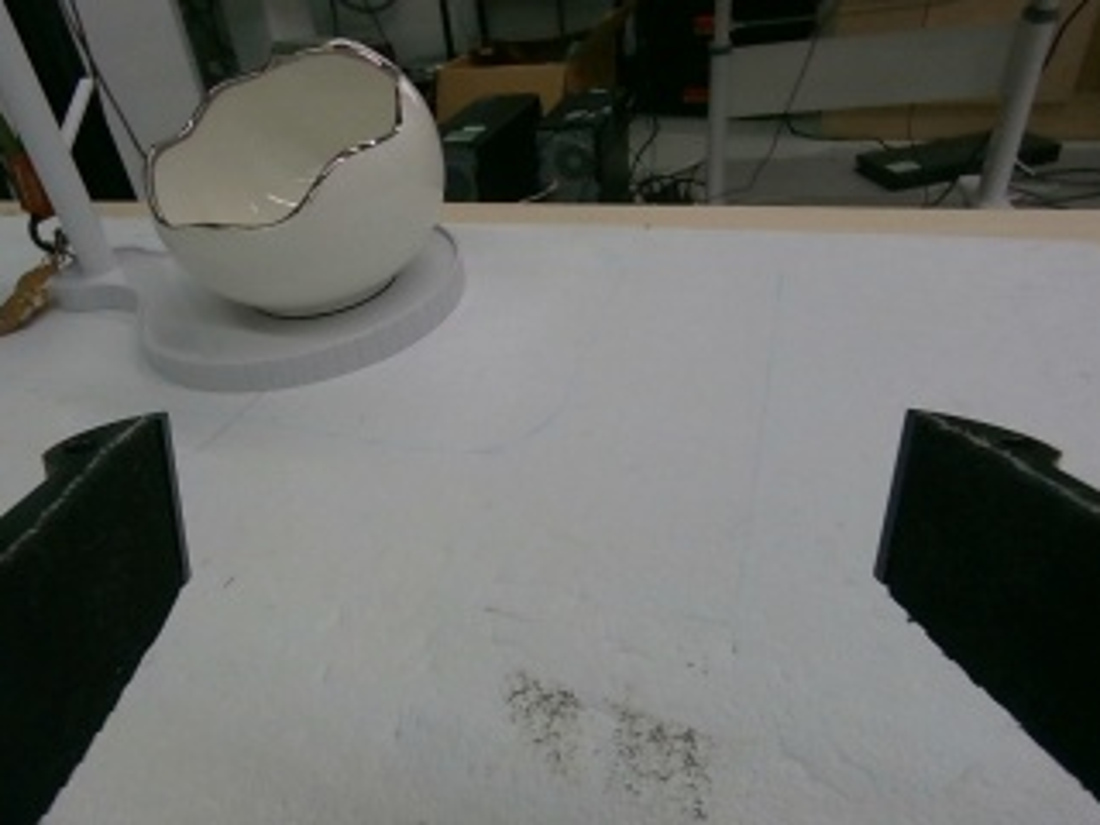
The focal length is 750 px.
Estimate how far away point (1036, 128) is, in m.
1.927
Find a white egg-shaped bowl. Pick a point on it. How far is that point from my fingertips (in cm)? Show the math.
Where the fingertips would meet: at (509, 468), depth ≈ 11.2 cm
White egg-shaped bowl: at (321, 232), depth ≈ 29.8 cm
Forward = object depth - fingertip depth = 29.8 - 11.2 = 18.6 cm
Right of the fingertips ≈ -6.0 cm
Down from the fingertips ≈ -8.1 cm
Straight-line distance = √(forward² + right² + down²) = √(18.6² + (-6.0)² + (-8.1)²) = 21.2 cm
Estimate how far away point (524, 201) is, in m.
1.819
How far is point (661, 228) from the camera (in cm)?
39.8
